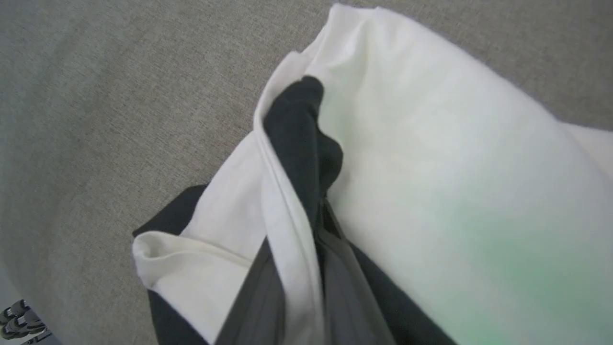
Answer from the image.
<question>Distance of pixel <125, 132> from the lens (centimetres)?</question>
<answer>13.7</answer>
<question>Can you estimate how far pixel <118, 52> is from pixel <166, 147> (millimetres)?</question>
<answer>78</answer>
